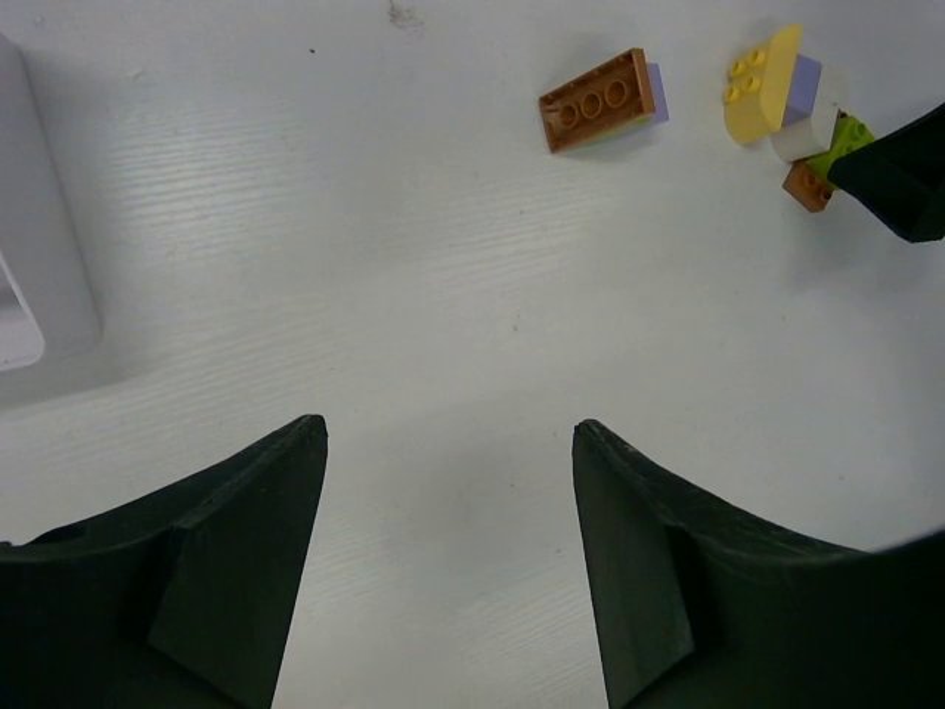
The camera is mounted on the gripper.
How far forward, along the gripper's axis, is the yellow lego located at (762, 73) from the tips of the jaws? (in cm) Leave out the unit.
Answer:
26.1
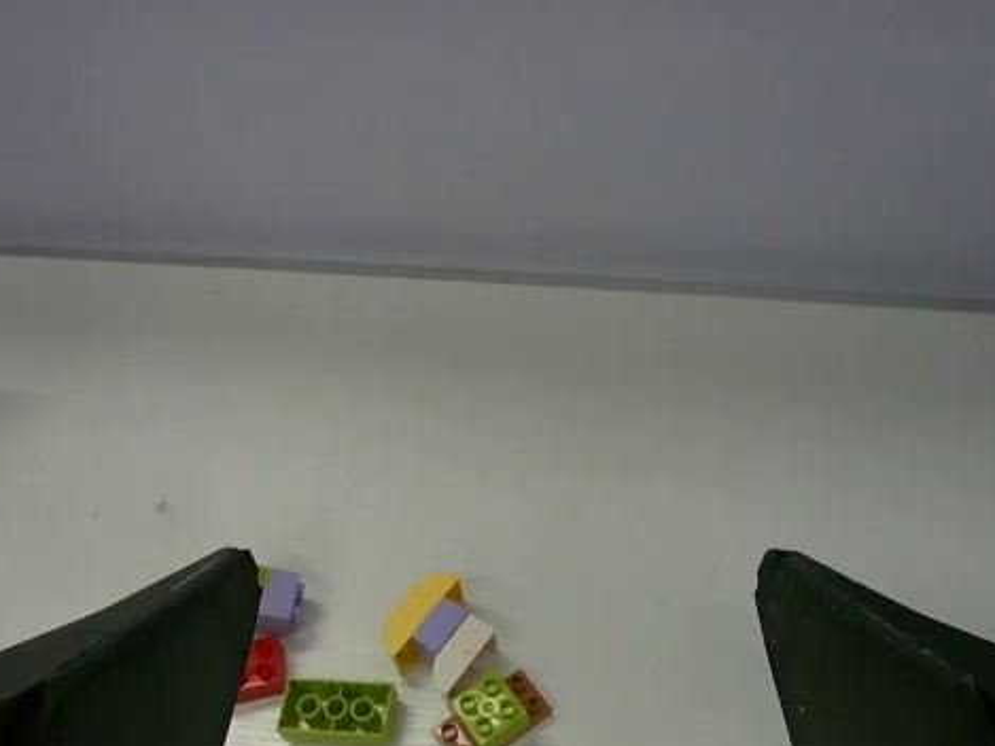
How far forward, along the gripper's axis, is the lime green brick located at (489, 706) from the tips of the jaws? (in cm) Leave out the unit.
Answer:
11.4
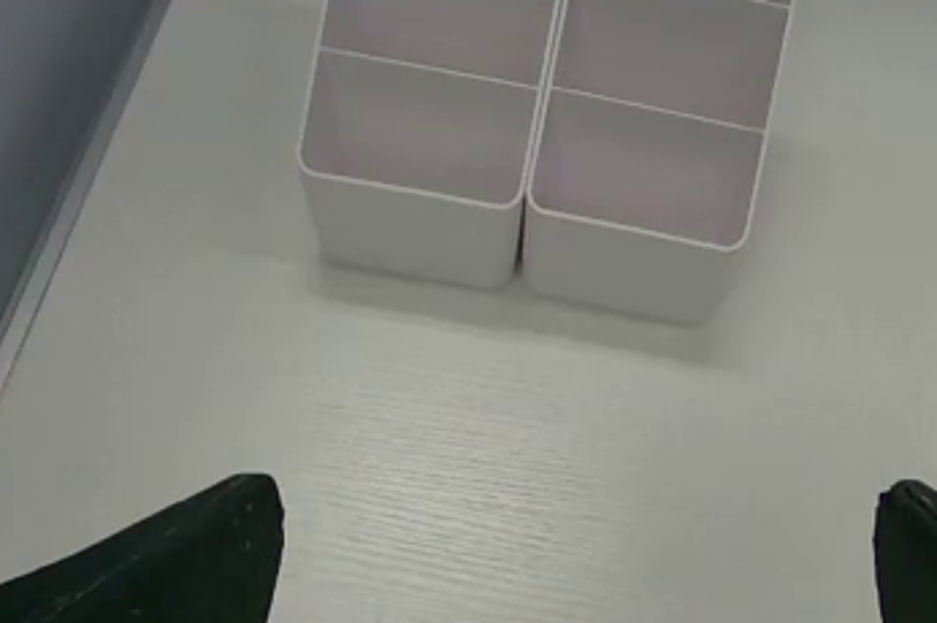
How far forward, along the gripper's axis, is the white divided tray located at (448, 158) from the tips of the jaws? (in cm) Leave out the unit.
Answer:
30.0
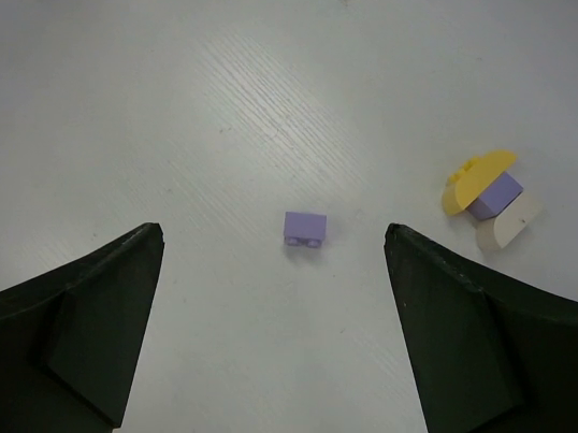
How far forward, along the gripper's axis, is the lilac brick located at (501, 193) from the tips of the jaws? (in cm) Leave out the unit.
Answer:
11.7
